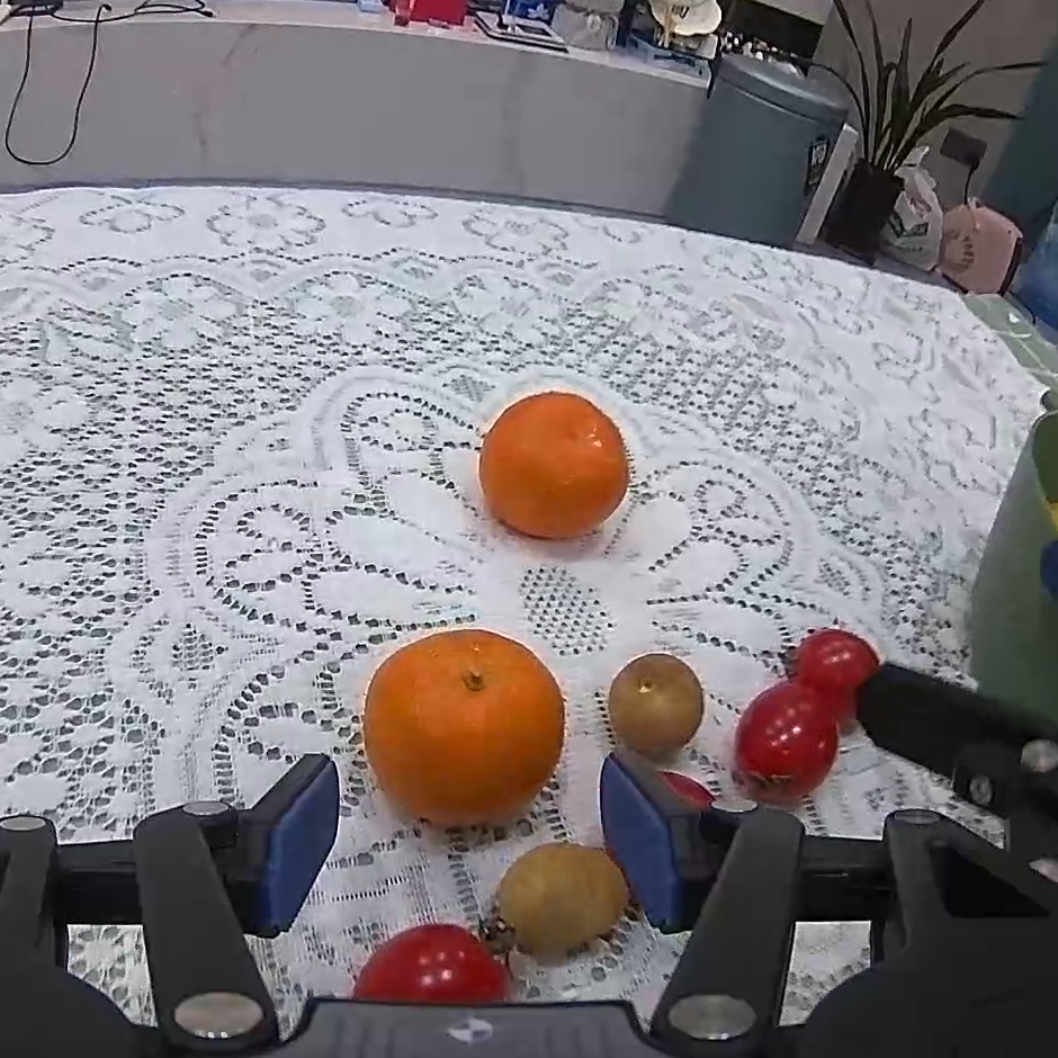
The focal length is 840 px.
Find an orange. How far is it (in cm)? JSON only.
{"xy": [460, 711], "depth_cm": 18.2}
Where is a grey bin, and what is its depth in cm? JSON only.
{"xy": [767, 132], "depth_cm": 125.1}
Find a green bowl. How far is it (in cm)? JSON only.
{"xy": [1041, 655], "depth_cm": 21.1}
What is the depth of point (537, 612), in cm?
25.3
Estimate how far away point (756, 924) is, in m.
0.074
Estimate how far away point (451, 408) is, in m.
0.315
